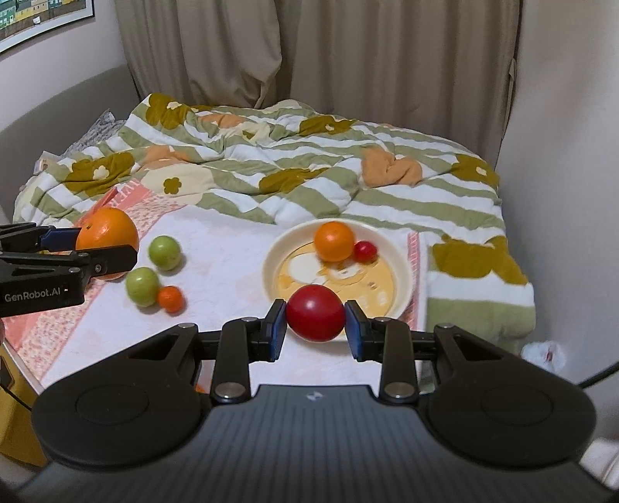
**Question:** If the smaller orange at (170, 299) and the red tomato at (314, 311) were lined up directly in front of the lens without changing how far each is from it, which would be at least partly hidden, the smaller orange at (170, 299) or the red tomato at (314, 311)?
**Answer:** The smaller orange.

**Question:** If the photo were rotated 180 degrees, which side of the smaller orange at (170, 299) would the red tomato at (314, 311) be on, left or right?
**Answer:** Left.

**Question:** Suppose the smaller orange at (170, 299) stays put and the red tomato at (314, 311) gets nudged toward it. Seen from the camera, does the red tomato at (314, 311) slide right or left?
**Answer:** Left.

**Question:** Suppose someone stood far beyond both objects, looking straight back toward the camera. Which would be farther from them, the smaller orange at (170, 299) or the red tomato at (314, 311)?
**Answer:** The red tomato.

